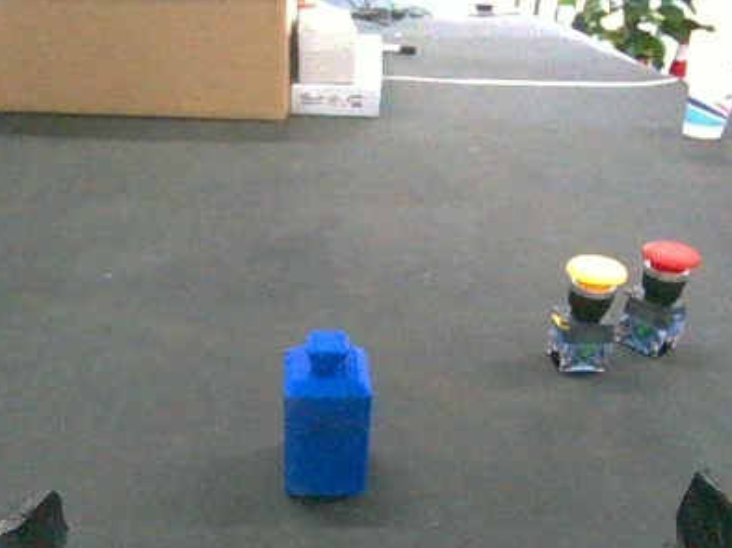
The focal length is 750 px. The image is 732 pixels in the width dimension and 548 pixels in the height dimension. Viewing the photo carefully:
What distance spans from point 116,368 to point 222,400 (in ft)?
0.29

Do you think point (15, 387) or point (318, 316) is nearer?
point (15, 387)

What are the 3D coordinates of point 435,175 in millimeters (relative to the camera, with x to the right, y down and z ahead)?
(85, -119, 961)

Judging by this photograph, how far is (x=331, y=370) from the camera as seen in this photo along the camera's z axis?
0.39 m

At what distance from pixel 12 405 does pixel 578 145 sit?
34.39 inches

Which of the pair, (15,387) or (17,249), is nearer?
(15,387)

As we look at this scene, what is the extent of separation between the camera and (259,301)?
2.037ft

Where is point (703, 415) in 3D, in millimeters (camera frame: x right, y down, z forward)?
(221, 94, 503)

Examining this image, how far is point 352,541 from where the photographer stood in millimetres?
379

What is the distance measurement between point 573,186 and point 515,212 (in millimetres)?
133

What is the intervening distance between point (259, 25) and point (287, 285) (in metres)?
0.57

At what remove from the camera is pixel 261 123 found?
1.14 m

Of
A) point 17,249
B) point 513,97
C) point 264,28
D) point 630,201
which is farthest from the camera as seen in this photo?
point 513,97

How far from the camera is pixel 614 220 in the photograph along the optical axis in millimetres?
850

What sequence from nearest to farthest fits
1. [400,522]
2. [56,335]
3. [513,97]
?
[400,522] → [56,335] → [513,97]

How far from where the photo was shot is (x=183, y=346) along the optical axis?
21.65 inches

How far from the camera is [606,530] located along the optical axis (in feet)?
1.31

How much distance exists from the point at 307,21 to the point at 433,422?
0.91 meters

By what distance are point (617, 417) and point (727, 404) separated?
82 millimetres

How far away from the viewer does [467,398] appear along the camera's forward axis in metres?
0.50

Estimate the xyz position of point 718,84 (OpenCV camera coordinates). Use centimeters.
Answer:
(49.3, -26.2, 113.5)

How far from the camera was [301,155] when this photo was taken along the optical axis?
3.306 ft
